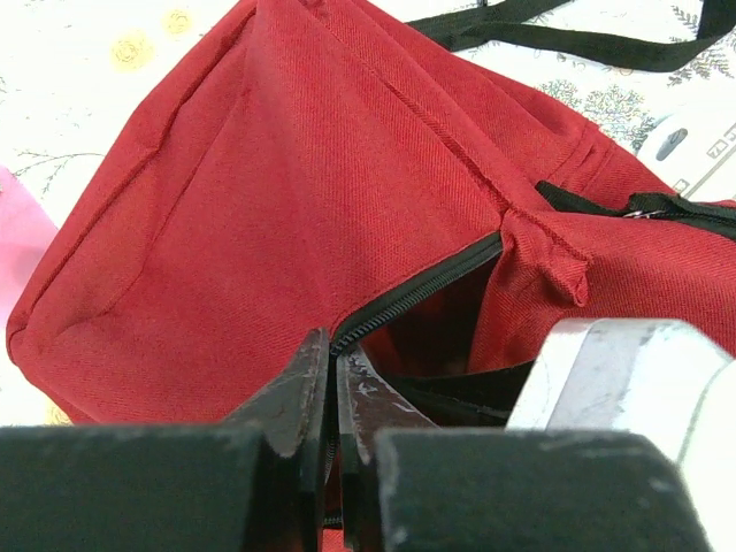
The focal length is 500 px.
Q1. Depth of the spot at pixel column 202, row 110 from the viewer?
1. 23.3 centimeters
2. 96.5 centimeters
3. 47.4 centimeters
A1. 1

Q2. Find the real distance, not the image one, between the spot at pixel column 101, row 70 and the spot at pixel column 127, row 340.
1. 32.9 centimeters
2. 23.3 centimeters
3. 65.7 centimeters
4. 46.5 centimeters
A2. 2

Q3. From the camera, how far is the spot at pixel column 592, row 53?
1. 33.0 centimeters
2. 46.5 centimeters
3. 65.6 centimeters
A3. 1

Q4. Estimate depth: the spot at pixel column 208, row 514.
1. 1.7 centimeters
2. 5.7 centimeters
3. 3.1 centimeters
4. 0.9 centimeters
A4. 3

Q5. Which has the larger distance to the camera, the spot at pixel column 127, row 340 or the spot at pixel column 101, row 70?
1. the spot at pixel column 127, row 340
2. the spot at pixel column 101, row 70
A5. 2

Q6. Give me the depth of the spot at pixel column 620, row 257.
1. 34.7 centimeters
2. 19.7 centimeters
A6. 2

